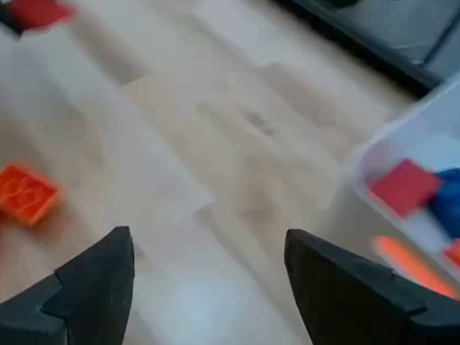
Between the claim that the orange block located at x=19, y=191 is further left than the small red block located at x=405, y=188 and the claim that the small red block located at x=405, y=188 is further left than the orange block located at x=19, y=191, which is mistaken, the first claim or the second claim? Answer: the second claim
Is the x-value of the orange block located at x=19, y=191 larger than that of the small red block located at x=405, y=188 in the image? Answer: no
